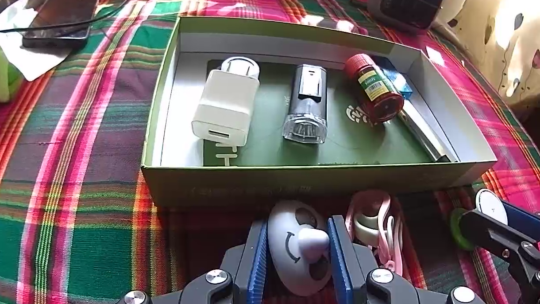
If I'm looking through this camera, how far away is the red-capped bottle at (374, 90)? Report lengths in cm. 19.7 cm
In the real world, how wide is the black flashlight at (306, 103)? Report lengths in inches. 1.0 in
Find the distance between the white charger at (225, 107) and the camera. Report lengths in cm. 15.0 cm
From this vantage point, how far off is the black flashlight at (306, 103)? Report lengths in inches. 6.8 in
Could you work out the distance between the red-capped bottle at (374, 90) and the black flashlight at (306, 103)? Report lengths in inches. 2.4 in
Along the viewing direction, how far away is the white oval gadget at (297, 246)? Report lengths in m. 0.109 m
